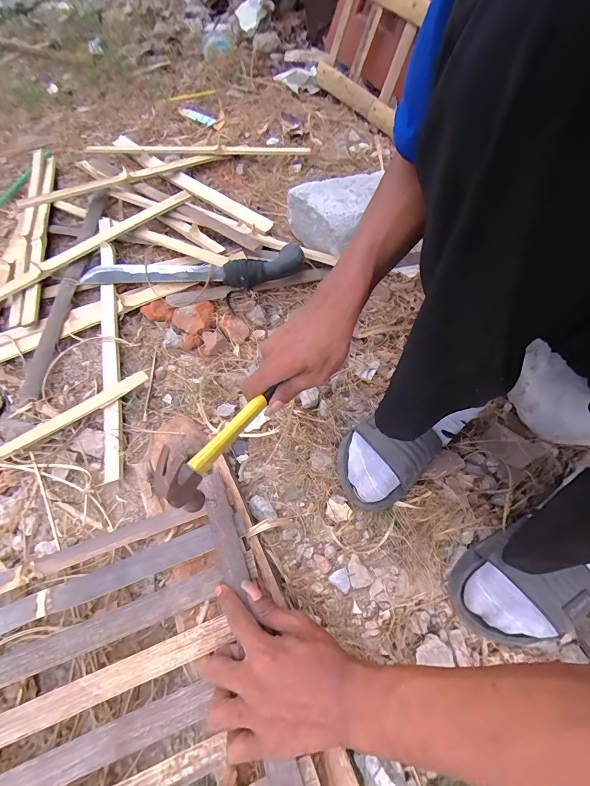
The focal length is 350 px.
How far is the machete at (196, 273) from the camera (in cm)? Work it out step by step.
Endpoints: (82, 285), (303, 260)
Actual size: about 38.6 cm
Apparent size = sqrt((303 - 82)^2 + (285 - 260)^2) = 222 px
Depth = focal length * actual size / apparent size = 350 * 38.6 / 222 = 60.9 cm
